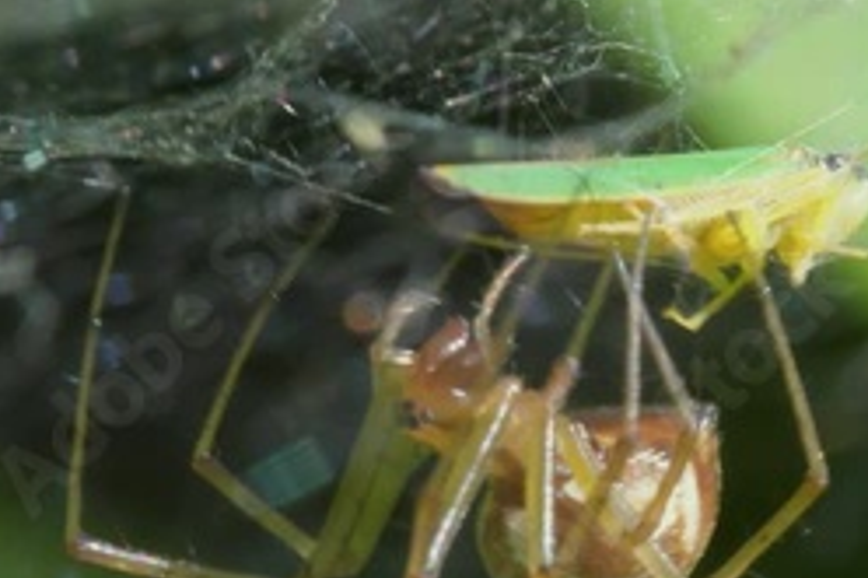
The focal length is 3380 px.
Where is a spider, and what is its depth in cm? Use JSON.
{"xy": [488, 439], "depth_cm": 4.8}
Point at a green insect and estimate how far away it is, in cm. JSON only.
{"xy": [691, 208], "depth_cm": 4.2}
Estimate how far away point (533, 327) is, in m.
0.049
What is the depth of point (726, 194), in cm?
4.2
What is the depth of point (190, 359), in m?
0.064
